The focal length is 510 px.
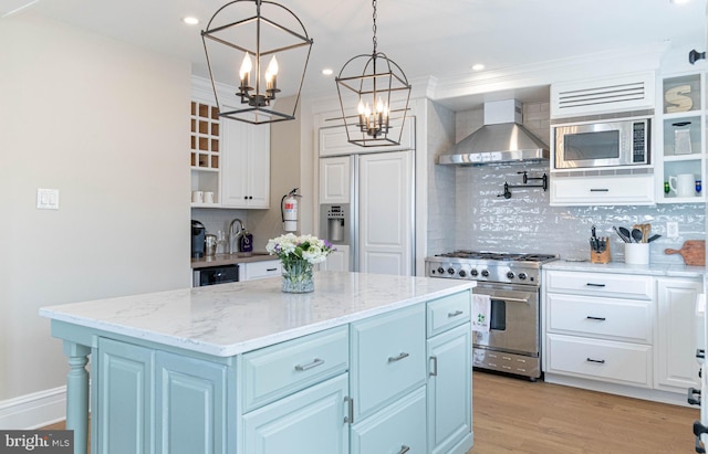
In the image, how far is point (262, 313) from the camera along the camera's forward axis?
188 centimetres

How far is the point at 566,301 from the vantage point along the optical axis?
3.80 metres

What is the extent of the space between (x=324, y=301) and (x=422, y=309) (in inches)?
18.6

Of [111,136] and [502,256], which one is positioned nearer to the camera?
[111,136]

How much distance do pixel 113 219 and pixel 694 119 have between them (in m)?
4.25

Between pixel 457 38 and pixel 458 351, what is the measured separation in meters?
2.13

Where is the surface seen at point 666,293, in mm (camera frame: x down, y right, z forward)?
(448, 2108, 3432)

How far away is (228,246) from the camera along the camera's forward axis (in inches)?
203

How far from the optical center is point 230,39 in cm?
356

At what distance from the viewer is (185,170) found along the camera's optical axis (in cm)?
395

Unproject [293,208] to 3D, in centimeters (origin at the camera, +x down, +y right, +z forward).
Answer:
(-18, -58, 488)

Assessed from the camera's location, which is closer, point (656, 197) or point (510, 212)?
point (656, 197)

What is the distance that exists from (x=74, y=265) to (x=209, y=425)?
7.50ft

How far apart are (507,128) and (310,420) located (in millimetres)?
3464

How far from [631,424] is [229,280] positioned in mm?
3048

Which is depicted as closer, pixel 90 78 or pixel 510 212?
pixel 90 78

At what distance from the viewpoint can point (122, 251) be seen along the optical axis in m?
3.54

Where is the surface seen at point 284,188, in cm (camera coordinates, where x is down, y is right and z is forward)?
(-39, -69, 508)

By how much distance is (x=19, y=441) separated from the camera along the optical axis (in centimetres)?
276

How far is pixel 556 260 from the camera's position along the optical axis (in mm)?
4270

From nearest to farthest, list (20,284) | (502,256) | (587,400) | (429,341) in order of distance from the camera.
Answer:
(429,341), (20,284), (587,400), (502,256)

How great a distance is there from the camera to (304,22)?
3.20m

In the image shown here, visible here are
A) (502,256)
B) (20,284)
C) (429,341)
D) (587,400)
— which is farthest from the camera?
(502,256)
